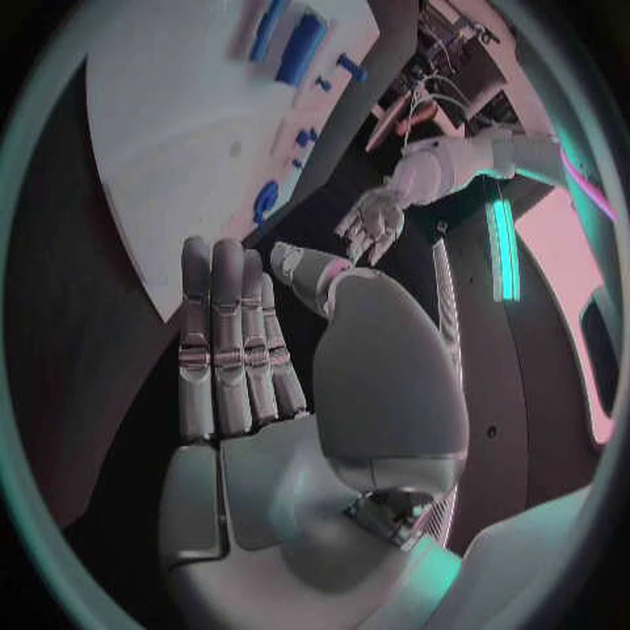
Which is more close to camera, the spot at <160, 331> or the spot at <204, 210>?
The spot at <204, 210>.
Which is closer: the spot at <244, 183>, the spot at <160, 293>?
The spot at <160, 293>.
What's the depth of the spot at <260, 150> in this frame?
19.1 cm.
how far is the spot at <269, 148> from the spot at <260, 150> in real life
2.1 cm.
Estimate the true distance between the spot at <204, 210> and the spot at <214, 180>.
3.3 cm.
